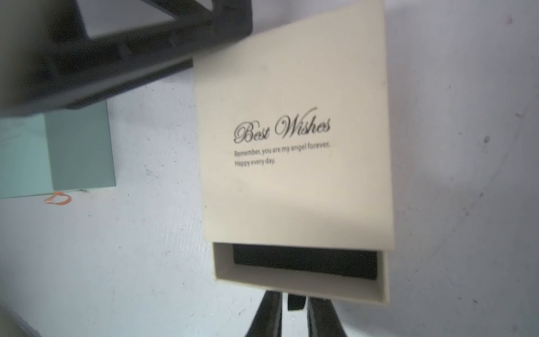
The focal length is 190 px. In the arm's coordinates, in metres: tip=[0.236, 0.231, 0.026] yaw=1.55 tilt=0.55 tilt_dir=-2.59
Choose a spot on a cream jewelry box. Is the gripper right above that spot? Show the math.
Cream jewelry box: at (291, 131)
Where the gripper would land: (289, 266)
Offset right in the image ≈ 0.008 m
Offset up in the image ≈ 0.066 m
Image right, in the arm's axes = (cos(yaw), sin(yaw)) = (cos(1.55), sin(1.55)) = (0.021, 1.000)
Image up, in the arm's axes = (-sin(yaw), cos(yaw)) = (-1.000, 0.021)
Move = offset right × image right + offset up × image up = 0.008 × (0.021, 1.000) + 0.066 × (-1.000, 0.021) = (-0.066, 0.009) m
New position = tip + move = (0.236, 0.231) + (-0.066, 0.009) = (0.170, 0.240) m
Distance to move = √((-0.066)² + 0.009²) = 0.067 m
Lined up (within 0.02 m)? 0.067 ≥ 0.02, so no
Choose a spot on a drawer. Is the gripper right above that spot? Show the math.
Drawer: at (291, 284)
Where the gripper would land: (289, 266)
Offset right in the image ≈ 0.007 m
Offset up in the image ≈ 0.006 m, after correcting for the viewing angle (in raw pixels, the point is below the landing spot)
Image right, in the arm's axes = (cos(yaw), sin(yaw)) = (cos(1.55), sin(1.55)) = (0.021, 1.000)
Image up, in the arm's axes = (-sin(yaw), cos(yaw)) = (-1.000, 0.021)
Move = offset right × image right + offset up × image up = 0.007 × (0.021, 1.000) + 0.006 × (-1.000, 0.021) = (-0.006, 0.007) m
New position = tip + move = (0.236, 0.231) + (-0.006, 0.007) = (0.230, 0.238) m
Distance to move = √((-0.006)² + 0.007²) = 0.009 m
Lined up (within 0.02 m)? 0.009 < 0.02, so yes
